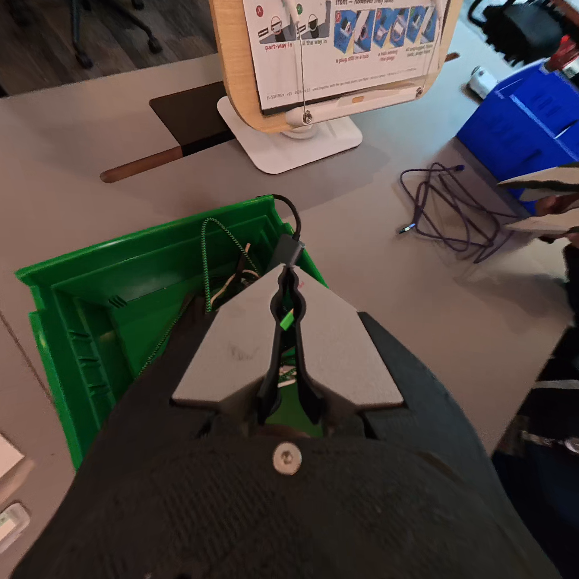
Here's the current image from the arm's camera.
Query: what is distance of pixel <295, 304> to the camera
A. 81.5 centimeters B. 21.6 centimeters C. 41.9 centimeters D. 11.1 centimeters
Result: D
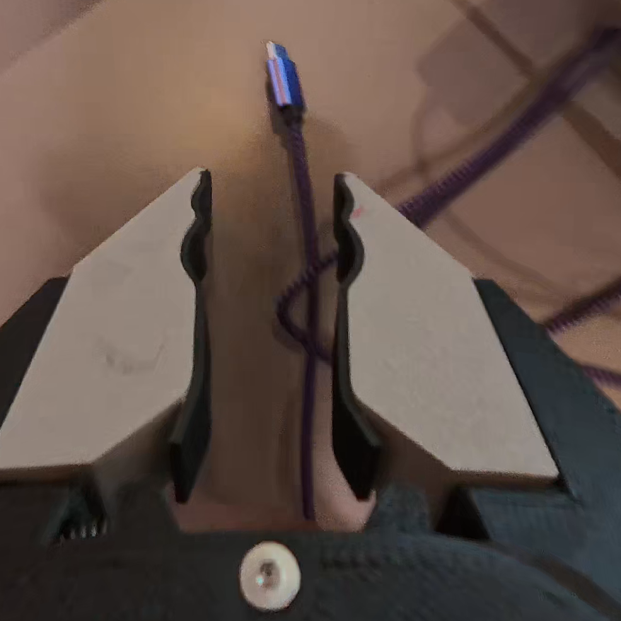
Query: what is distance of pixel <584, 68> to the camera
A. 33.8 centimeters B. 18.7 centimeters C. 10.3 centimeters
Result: B
